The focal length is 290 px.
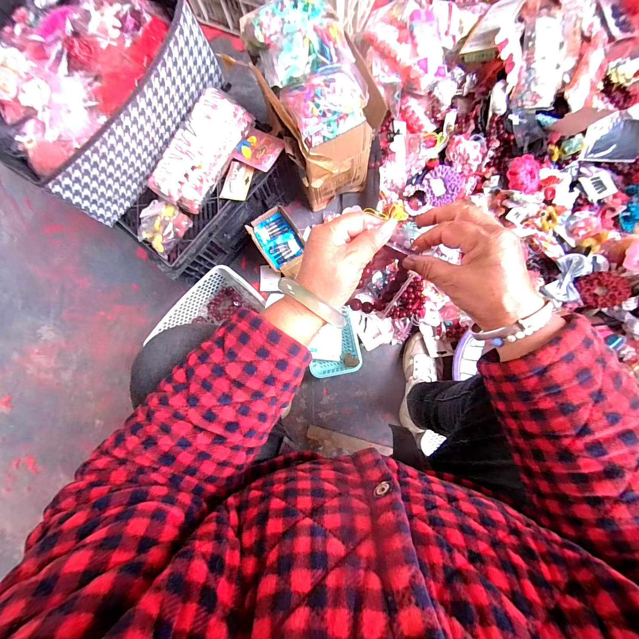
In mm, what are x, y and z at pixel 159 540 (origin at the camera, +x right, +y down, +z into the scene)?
(-101, 139, 181)

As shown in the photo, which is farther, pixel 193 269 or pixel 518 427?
pixel 193 269

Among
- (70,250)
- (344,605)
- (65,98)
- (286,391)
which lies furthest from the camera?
(70,250)

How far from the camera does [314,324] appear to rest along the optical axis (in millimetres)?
260

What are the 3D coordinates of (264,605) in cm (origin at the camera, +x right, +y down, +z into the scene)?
(-2.8, 14.6, 14.6)

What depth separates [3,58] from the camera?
18.49 inches

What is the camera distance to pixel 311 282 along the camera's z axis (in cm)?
24.9

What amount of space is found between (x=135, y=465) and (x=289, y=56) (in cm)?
61.8

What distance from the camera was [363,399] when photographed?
29.43 inches

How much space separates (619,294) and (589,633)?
806mm

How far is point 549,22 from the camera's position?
0.71 m

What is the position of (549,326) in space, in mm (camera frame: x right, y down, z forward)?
(174, 5, 217)

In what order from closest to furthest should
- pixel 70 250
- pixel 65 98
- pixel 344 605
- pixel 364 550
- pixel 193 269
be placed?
1. pixel 344 605
2. pixel 364 550
3. pixel 65 98
4. pixel 193 269
5. pixel 70 250

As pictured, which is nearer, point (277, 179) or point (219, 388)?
point (219, 388)

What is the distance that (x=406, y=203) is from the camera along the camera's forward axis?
2.478 ft

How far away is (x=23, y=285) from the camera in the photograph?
83.8 centimetres

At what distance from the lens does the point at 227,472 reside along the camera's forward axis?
0.26 metres

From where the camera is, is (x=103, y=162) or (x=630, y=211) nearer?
(x=103, y=162)

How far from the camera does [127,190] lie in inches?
23.05

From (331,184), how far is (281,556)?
682 millimetres

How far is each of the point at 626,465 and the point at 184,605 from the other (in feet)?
0.95

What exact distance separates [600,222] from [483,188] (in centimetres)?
27.9

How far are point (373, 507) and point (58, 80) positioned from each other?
743 millimetres
